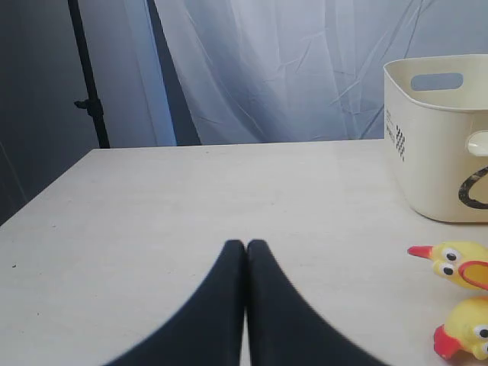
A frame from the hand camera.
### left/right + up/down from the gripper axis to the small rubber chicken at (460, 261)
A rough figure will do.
right 16 cm, down 10 cm

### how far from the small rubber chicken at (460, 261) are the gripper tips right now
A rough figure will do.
approx. 23 cm

